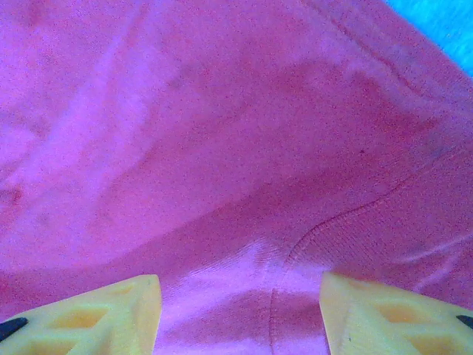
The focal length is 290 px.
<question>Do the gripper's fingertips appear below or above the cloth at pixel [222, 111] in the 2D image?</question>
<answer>below</answer>
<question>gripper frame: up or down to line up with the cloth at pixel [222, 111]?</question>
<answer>up</answer>
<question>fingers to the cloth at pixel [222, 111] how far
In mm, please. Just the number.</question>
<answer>65</answer>
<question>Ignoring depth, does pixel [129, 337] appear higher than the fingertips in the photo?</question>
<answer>no</answer>
